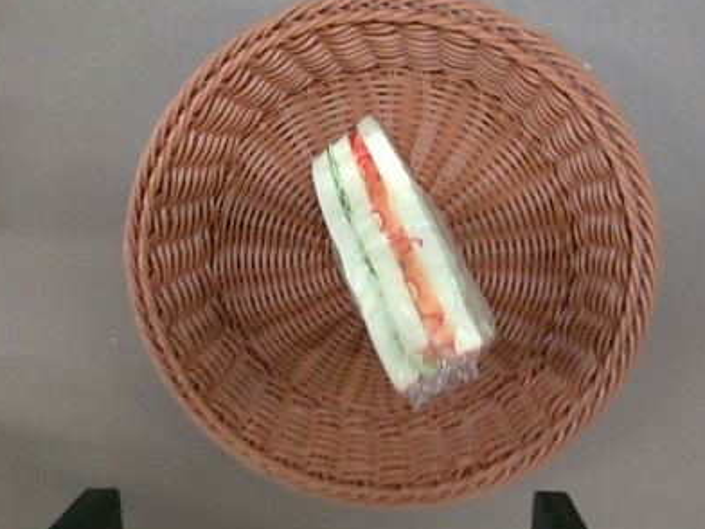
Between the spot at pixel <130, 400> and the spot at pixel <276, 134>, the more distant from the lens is the spot at pixel <130, 400>.
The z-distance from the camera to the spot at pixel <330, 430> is 441 millimeters.
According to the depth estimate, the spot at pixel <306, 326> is 437 millimeters from the camera.
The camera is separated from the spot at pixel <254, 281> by 435 millimeters.
